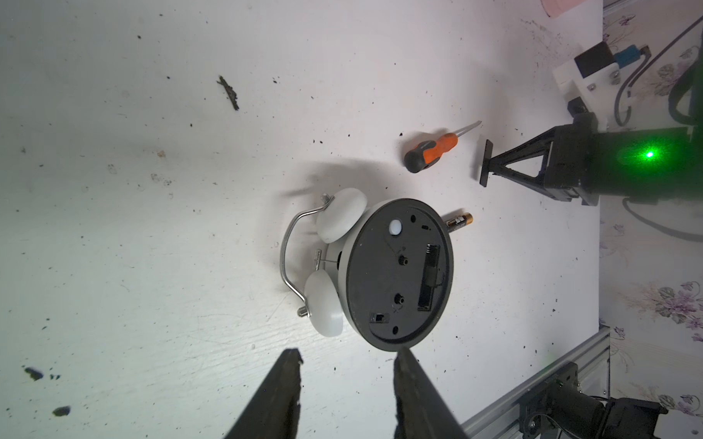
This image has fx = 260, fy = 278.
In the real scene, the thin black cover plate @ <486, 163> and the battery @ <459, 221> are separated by 93 mm, point to point.
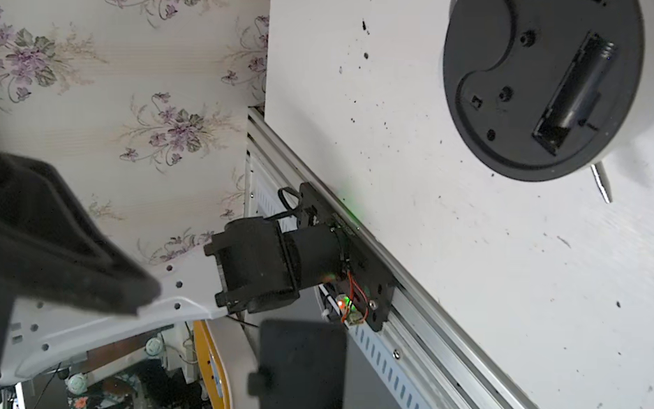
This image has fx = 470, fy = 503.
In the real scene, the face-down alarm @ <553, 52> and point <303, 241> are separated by 326 mm, point to point.
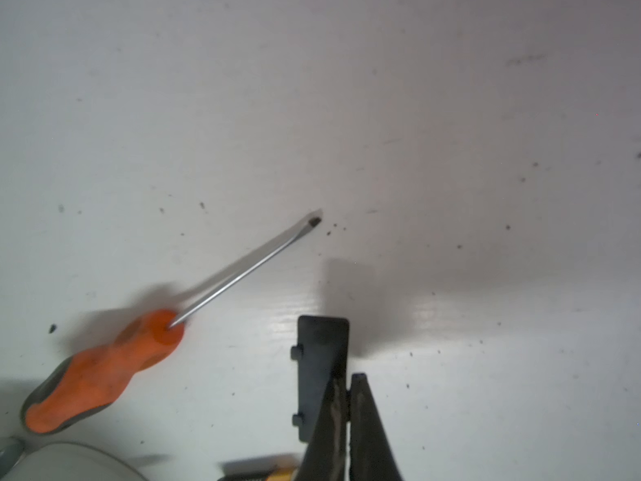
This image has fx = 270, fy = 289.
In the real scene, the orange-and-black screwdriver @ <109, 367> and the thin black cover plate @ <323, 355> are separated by 87 mm, point to point.
